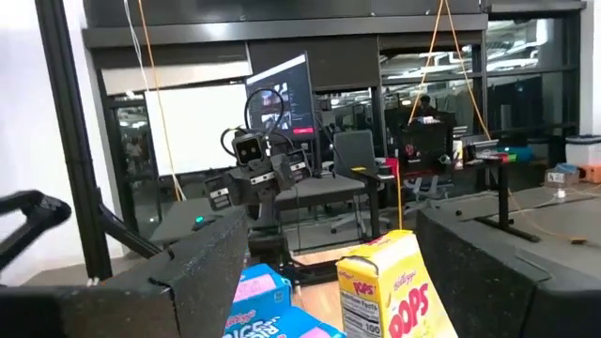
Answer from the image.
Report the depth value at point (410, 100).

approx. 425.9 cm

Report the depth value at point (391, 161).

approx. 283.7 cm

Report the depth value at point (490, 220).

approx. 338.2 cm

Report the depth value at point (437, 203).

approx. 399.6 cm

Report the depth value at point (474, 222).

approx. 345.9 cm

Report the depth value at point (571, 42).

approx. 457.6 cm

